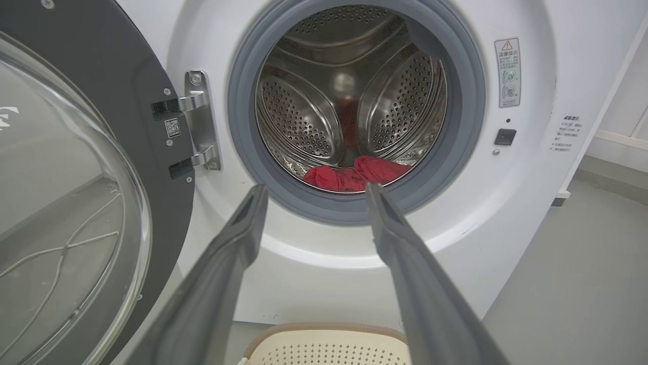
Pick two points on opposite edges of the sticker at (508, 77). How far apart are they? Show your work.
True size ~ 8.1 cm
Opposite edges: (506, 39), (511, 106)
Size in pixels = sqrt((511 - 506)**2 + (106 - 39)**2) = 67 px
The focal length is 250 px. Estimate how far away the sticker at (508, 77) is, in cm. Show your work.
Depth = focal length * true size / size in pixels = 250 * 8.1 / 67 = 30.2 cm
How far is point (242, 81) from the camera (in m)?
0.32
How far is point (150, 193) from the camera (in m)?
0.28
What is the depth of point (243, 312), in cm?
53.6
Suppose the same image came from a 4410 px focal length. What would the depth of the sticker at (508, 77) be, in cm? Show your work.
Depth = focal length * true size / size in pixels = 4410 * 8.1 / 67 = 533.1 cm
